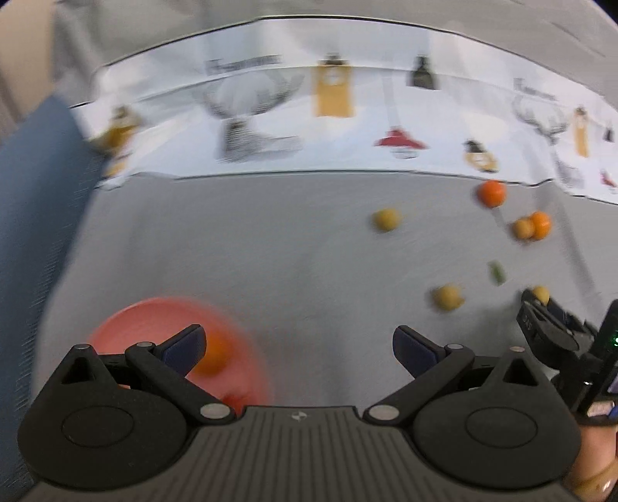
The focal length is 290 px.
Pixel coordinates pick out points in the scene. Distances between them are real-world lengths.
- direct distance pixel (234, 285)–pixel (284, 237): 8 cm
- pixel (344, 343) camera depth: 25 cm
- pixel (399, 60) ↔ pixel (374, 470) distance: 55 cm
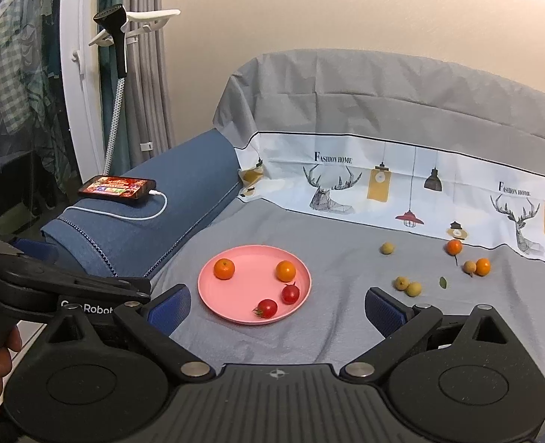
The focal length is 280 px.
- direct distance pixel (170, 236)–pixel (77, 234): 20 cm
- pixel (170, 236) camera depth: 54 cm
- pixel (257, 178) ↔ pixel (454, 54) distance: 80 cm
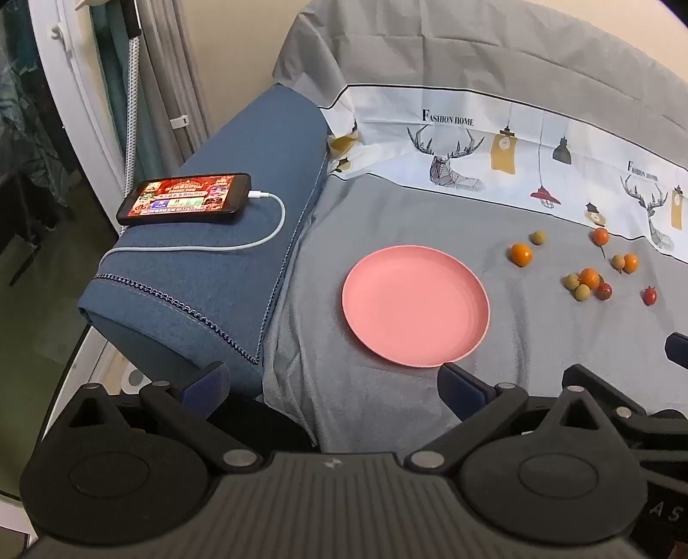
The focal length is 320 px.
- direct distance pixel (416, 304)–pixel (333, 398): 17 cm
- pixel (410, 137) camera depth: 69 cm
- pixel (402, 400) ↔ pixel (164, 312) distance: 27 cm
